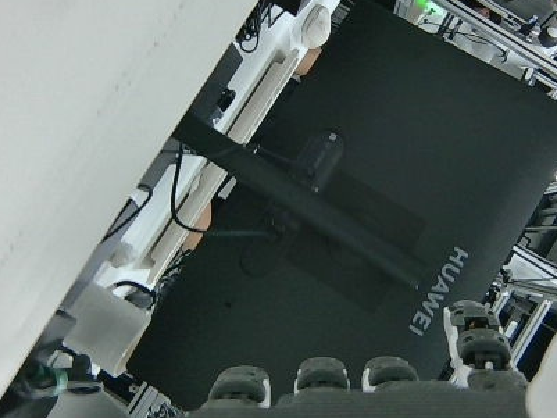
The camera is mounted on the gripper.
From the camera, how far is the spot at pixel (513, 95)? 731mm
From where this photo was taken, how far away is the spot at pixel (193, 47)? 484mm
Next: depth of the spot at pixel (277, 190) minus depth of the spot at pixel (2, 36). 374mm
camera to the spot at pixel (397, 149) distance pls 740mm
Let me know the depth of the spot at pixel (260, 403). 178mm
